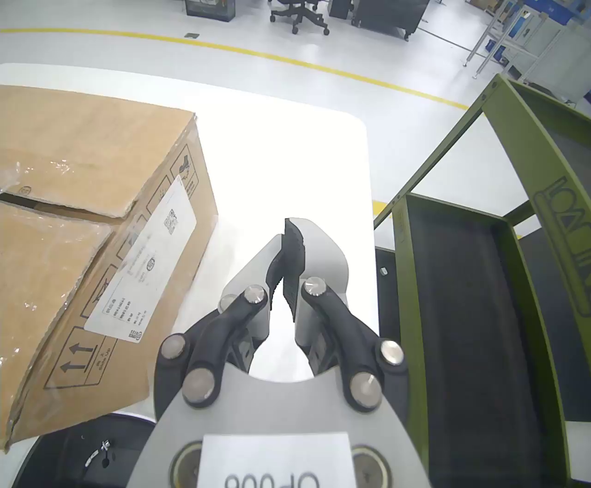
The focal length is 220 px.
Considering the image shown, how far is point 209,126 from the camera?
0.430m

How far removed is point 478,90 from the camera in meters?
2.156

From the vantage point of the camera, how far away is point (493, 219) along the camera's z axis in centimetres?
62.8

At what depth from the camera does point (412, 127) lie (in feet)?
5.407

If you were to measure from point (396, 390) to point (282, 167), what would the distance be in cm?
38.3

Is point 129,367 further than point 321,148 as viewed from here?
No

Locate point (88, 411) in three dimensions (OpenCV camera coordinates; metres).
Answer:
(-0.130, 0.114, 0.139)

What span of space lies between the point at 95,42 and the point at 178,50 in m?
0.723

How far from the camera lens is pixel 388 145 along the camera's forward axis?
59.26 inches

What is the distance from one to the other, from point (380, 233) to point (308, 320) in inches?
46.54

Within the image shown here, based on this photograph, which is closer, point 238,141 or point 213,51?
point 238,141

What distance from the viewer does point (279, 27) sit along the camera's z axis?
221.3cm

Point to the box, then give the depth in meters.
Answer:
(92,221), 0.137 meters

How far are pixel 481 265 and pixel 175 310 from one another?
74.5 cm

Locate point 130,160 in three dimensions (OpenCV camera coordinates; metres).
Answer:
(-0.109, -0.058, 0.156)

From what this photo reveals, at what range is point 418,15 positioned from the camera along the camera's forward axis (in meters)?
2.272

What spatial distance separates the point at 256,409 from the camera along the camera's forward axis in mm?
55
